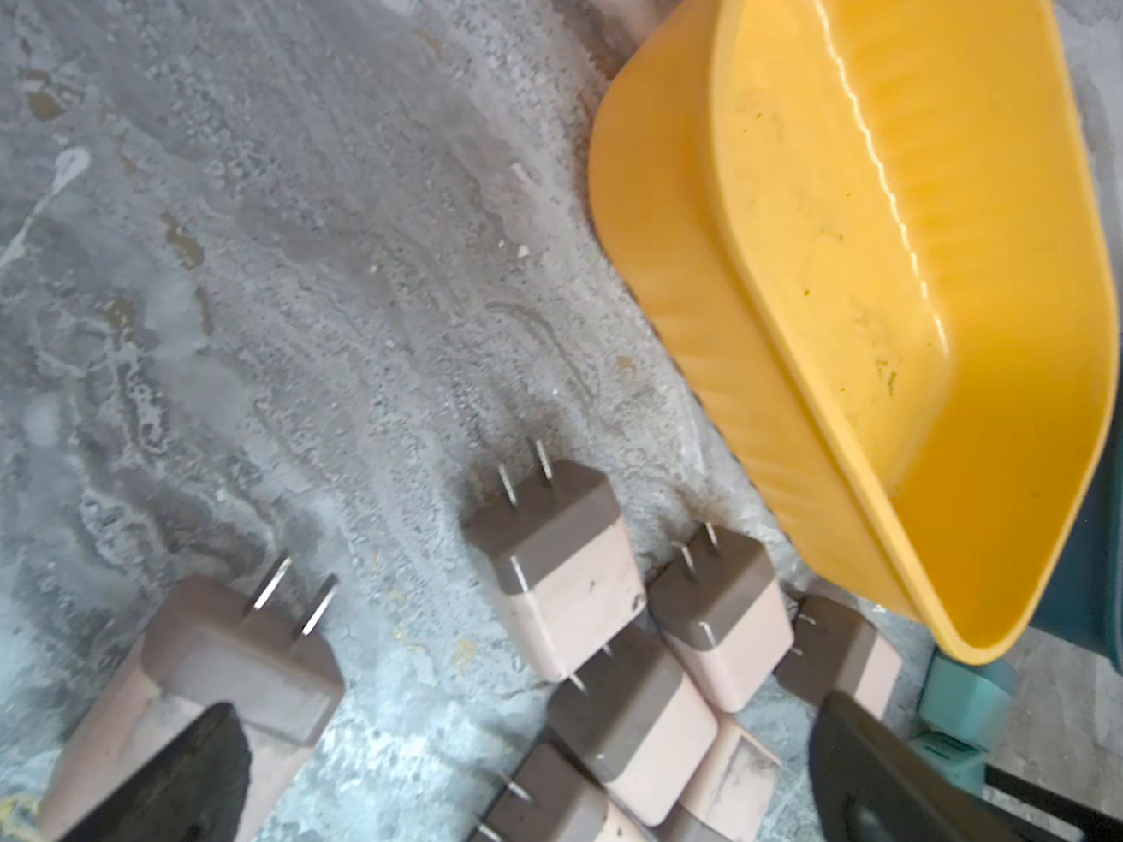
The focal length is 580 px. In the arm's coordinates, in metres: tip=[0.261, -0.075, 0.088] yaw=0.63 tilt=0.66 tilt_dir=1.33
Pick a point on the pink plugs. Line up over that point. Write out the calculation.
Pink plugs: pixel (566, 579)
Where the gripper would land: (389, 575)
Offset right in the picture ≈ 0.039 m
Offset up in the picture ≈ 0.000 m
Picture right, in the arm's axes = (cos(yaw), sin(yaw)) = (cos(0.63), sin(0.63)) = (0.808, 0.589)
Picture up, in the arm's axes = (-sin(yaw), cos(yaw)) = (-0.589, 0.808)
Move = offset right · picture right + offset up · picture up = 0.039 · (0.808, 0.589) + 0.000 · (-0.589, 0.808) = (0.032, 0.023) m
Target = tip + move = (0.261, -0.075) + (0.032, 0.023) = (0.293, -0.052) m
Distance to move = √(0.032² + 0.023²) = 0.039 m
Already lined up (within 0.02 m)? 0.039 ≥ 0.02, so no
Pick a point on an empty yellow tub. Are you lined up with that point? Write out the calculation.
Empty yellow tub: pixel (680, 311)
Where the gripper would land: (389, 575)
Offset right in the picture ≈ 0.078 m
Offset up in the picture ≈ 0.068 m
Picture right, in the arm's axes = (cos(yaw), sin(yaw)) = (cos(0.63), sin(0.63)) = (0.808, 0.589)
Picture up, in the arm's axes = (-sin(yaw), cos(yaw)) = (-0.589, 0.808)
Move = offset right · picture right + offset up · picture up = 0.078 · (0.808, 0.589) + 0.068 · (-0.589, 0.808) = (0.023, 0.101) m
Target = tip + move = (0.261, -0.075) + (0.023, 0.101) = (0.284, 0.026) m
Distance to move = √(0.023² + 0.101²) = 0.104 m
Lined up (within 0.02 m)? 0.104 ≥ 0.02, so no
